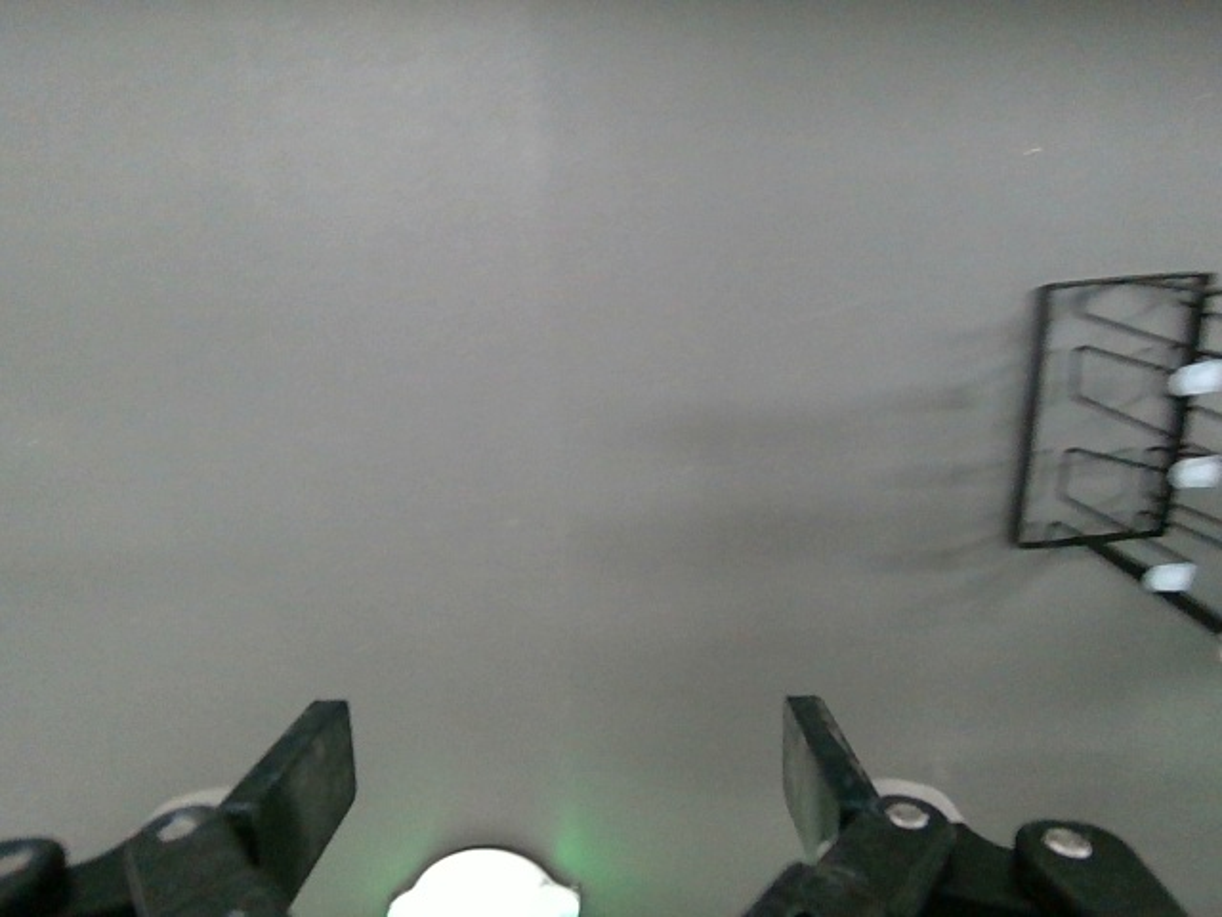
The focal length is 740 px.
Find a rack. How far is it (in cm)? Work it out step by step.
Position in the image: (1121, 419)
Edges: (1116, 277), (1116, 568)
Size in pixels = 568 - 277 = 291 px
Actual size: about 25.1 cm
Distance = focal length * actual size / size in pixels = 740 * 25.1 / 291 = 63.8 cm
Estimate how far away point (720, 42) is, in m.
0.53
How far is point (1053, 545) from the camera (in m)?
0.65
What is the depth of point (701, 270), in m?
0.57
